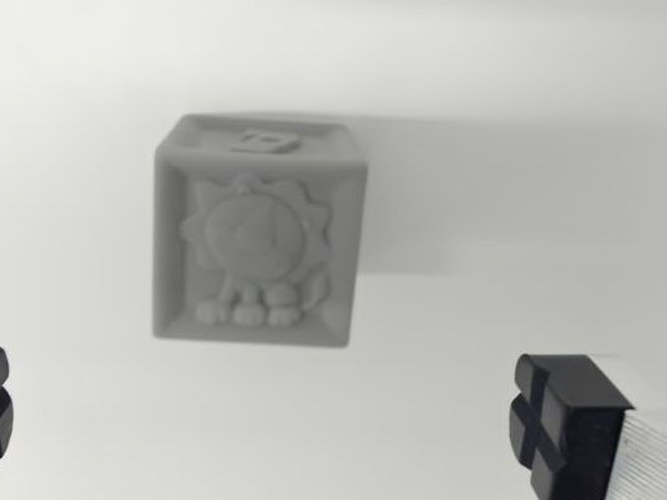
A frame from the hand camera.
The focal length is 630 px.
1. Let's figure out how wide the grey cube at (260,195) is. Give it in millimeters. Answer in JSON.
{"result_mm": 53}
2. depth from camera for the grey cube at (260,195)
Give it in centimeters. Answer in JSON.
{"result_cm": 16.3}
